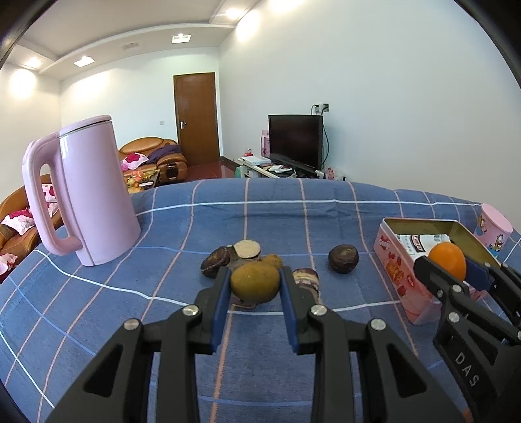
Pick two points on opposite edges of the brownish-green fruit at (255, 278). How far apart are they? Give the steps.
Real span ≈ 2.3 cm
Edges: (255, 261), (255, 302)
Apparent span = 302 − 261 = 41 px
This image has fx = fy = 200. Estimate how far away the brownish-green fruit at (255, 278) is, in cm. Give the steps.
Depth = focal length × real span ÷ apparent span = 200 × 2.3 ÷ 41 = 11.2 cm
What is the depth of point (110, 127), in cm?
21.5
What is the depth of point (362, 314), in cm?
16.4
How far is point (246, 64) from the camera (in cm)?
228.5
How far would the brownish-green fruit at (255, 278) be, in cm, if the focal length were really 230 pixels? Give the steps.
Depth = focal length × real span ÷ apparent span = 230 × 2.3 ÷ 41 = 12.9 cm
